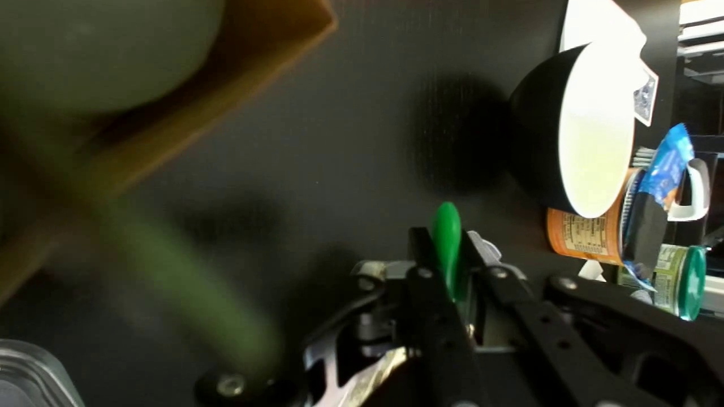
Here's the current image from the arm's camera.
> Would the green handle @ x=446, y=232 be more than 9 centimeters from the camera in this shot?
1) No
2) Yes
2) Yes
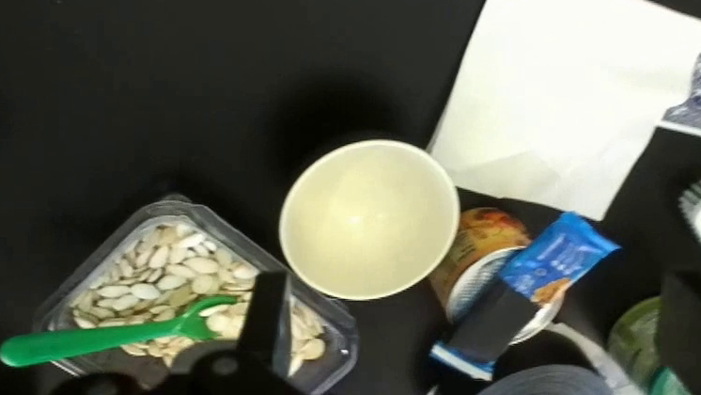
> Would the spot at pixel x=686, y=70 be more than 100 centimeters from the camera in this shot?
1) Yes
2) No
2) No
